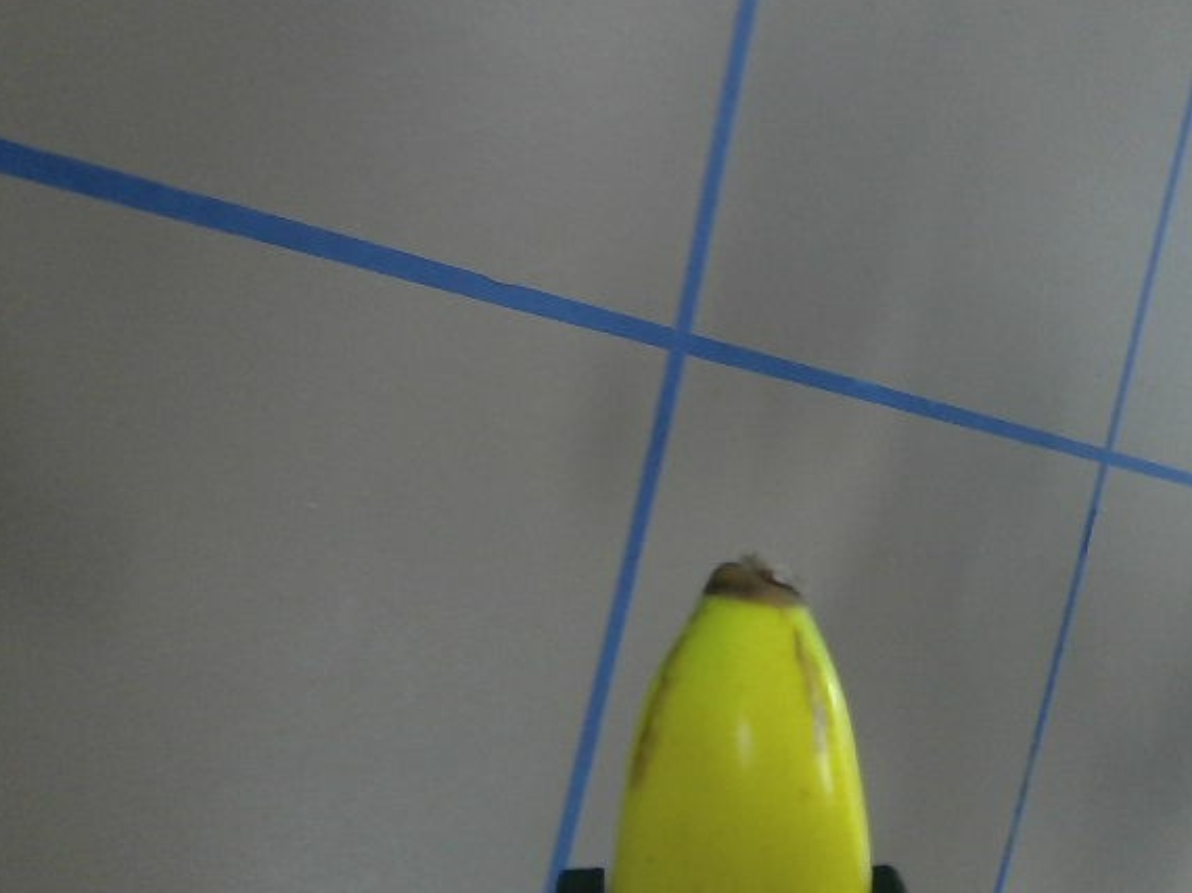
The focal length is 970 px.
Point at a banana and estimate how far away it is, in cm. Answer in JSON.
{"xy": [745, 787], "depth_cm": 14.1}
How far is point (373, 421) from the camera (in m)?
0.369
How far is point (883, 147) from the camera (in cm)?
50.1
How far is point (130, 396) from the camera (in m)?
0.320
